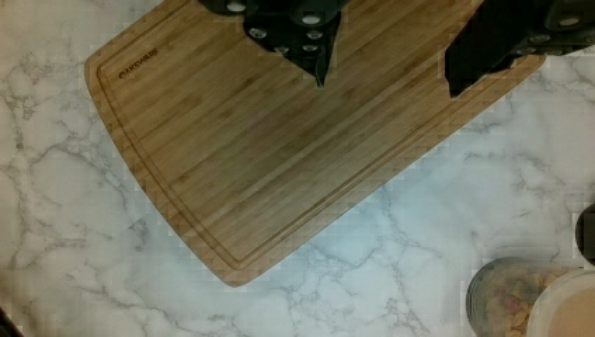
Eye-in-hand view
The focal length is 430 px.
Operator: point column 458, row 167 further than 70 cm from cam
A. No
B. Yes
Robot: A
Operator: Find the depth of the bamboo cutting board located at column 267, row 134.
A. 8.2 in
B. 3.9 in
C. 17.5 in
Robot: C
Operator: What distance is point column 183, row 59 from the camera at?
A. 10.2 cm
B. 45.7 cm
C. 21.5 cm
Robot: B
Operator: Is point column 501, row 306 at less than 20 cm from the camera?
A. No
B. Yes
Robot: A
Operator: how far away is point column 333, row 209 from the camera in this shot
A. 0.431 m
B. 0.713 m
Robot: A
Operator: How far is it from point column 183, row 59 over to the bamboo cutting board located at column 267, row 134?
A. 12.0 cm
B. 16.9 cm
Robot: A
